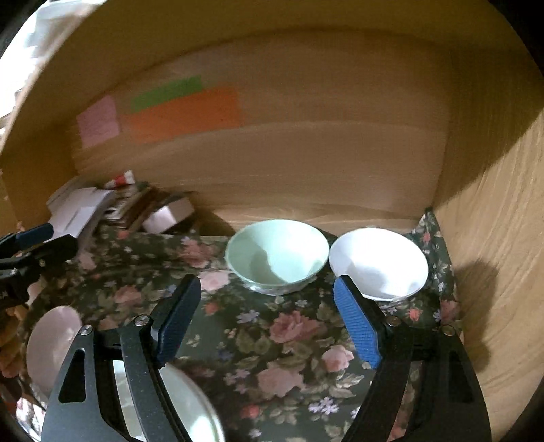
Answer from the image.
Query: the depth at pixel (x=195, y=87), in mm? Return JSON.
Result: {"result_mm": 246}
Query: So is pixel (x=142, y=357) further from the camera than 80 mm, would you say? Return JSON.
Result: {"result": false}
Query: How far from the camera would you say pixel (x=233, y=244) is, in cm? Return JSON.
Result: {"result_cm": 31.7}
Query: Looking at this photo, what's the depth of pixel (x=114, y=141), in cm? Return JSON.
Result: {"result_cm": 31.2}
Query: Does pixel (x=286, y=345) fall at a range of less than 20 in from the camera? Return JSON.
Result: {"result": true}
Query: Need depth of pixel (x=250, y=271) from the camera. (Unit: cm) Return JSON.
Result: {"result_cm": 31.9}
